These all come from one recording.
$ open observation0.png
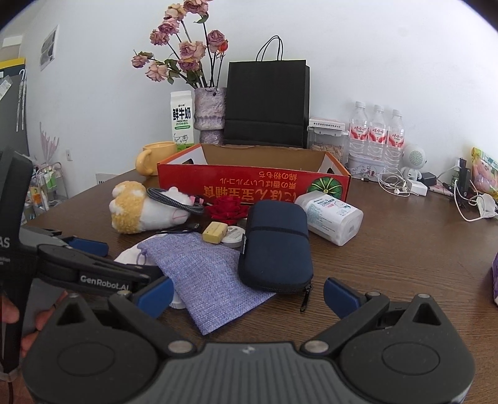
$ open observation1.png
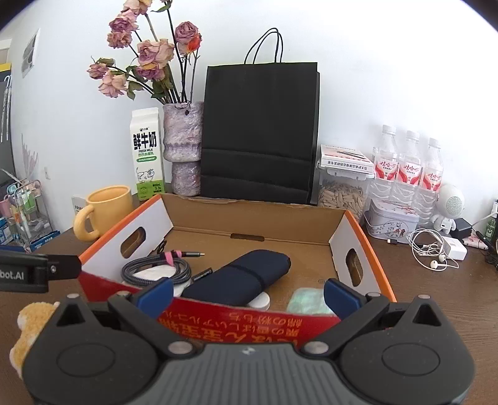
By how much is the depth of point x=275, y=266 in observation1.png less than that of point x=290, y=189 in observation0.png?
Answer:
0.084 m
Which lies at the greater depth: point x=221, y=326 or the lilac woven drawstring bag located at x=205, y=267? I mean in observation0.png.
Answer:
the lilac woven drawstring bag located at x=205, y=267
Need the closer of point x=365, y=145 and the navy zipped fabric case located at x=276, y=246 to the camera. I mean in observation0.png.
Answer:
the navy zipped fabric case located at x=276, y=246
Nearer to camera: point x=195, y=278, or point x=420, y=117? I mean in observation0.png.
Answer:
point x=195, y=278
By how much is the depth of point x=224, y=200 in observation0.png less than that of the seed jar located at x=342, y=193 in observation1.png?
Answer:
0.111 m
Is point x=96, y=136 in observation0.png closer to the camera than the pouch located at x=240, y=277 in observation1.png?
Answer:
nope
